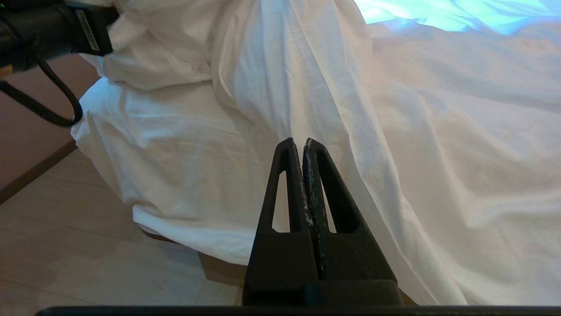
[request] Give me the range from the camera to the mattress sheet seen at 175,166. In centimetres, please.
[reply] 48.2
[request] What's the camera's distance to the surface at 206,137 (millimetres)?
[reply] 431
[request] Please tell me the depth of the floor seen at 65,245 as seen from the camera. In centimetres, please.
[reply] 87.5
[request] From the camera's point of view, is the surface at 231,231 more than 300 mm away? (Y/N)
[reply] Y
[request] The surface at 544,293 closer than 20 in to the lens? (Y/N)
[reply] Y
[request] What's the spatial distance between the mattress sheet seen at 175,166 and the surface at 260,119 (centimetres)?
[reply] 22.2
